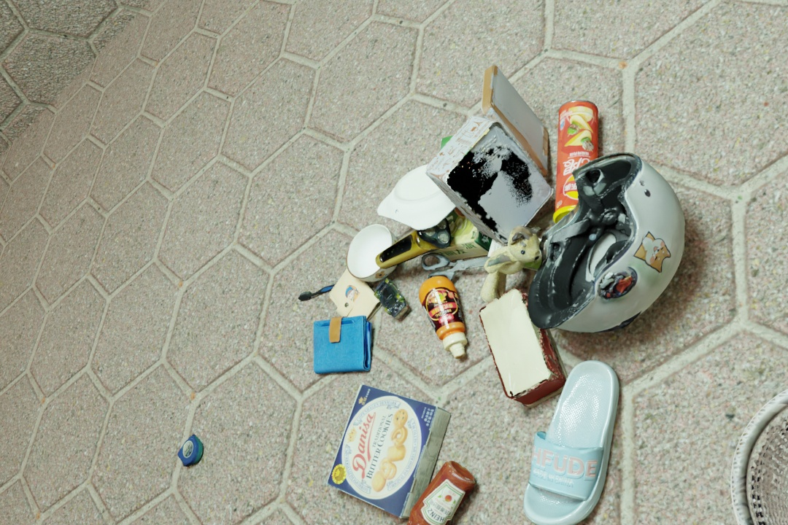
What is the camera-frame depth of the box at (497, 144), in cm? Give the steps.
Edges: (493, 66), (504, 243)
Actual size across the line of sight ≈ 29.2 cm
Size in pixels = √((504 − 493)² + (243 − 66)²) = 177 px
Focal length ≈ 670 px
Distance from the camera = focal length × actual size / size in pixels = 670 × 29.2 / 177 = 110.5 cm
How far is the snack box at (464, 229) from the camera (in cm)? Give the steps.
Edges: (450, 135), (443, 256)
Actual size across the line of sight ≈ 22.2 cm
Size in pixels = √((450 − 443)² + (256 − 135)²) = 121 px
Distance from the camera = focal length × actual size / size in pixels = 670 × 22.2 / 121 = 122.9 cm
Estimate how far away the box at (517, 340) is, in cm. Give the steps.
Edges: (504, 293), (541, 400)
Actual size across the line of sight ≈ 17.5 cm
Size in pixels = √((541 − 504)² + (400 − 293)²) = 113 px
Distance from the camera = focal length × actual size / size in pixels = 670 × 17.5 / 113 = 103.8 cm
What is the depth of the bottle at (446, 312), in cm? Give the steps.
Edges: (428, 278), (465, 353)
Actual size across the line of sight ≈ 14.5 cm
Size in pixels = √((465 − 428)² + (353 − 278)²) = 84 px
Distance from the camera = focal length × actual size / size in pixels = 670 × 14.5 / 84 = 115.7 cm
